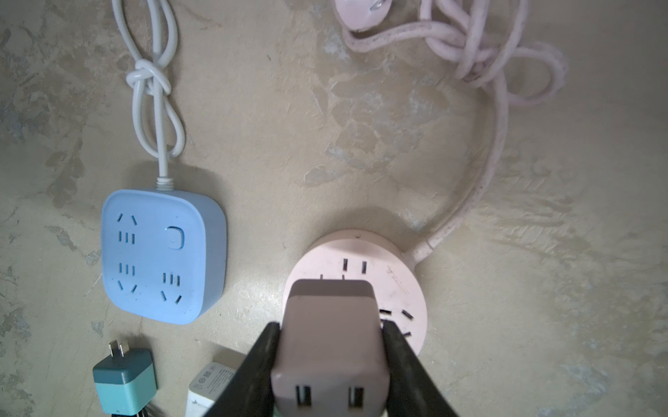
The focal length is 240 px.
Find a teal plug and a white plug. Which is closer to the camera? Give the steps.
Teal plug: at (124, 374), depth ≈ 21.0 cm
White plug: at (360, 15), depth ≈ 14.6 cm
Compare the depths: 14.6 < 21.0
Closer: white plug
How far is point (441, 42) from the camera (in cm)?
13.7
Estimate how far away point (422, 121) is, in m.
0.167
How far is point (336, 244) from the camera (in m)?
0.158
